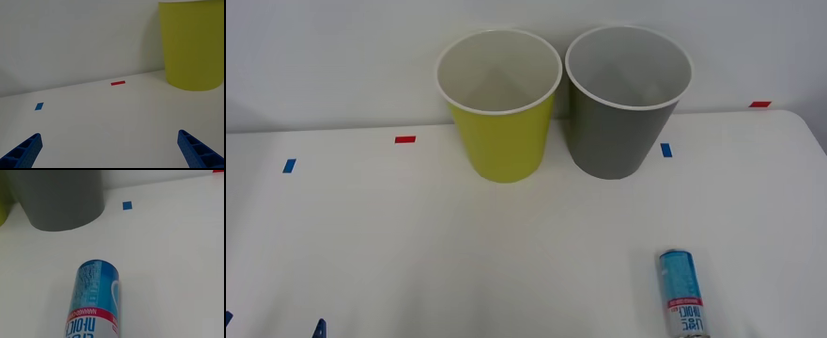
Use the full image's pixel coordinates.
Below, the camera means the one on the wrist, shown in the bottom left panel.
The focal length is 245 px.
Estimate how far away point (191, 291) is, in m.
0.309
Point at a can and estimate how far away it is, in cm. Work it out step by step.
Location: (91, 322)
Opposite edges: (67, 317), (119, 327)
Span in the image = √((119 - 67)² + (327 - 317)²) = 53 px
Physical span ≈ 5.1 cm
Distance = focal length × physical span / span in the image = 245 × 5.1 / 53 = 23.6 cm
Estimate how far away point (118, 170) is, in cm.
57.0
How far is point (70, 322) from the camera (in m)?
0.230
